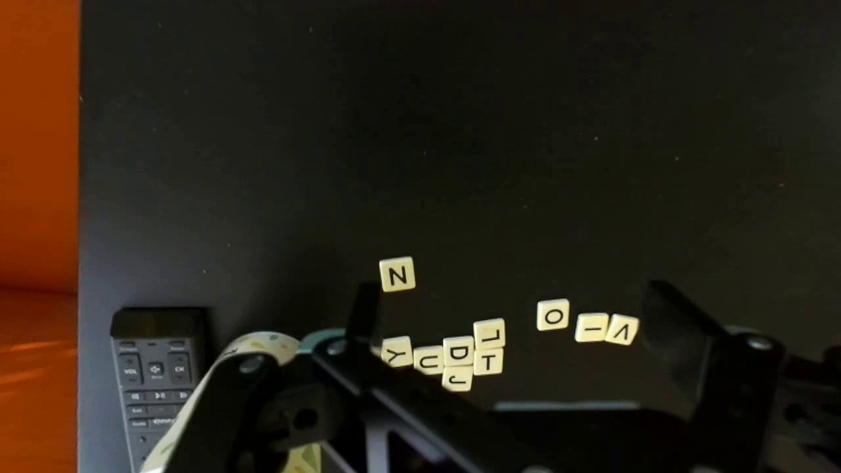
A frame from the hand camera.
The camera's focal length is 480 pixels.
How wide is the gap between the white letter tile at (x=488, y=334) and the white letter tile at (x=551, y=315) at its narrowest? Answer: Approx. 2.1 centimetres
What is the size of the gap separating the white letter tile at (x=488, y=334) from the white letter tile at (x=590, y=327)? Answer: Approx. 4.7 centimetres
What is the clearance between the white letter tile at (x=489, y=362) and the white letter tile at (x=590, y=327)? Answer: Approx. 4.8 centimetres
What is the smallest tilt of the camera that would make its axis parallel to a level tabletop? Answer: Approx. 68°
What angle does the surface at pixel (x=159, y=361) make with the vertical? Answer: Approx. 84°
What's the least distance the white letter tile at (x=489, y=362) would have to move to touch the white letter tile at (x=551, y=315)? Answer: Approx. 2.6 centimetres
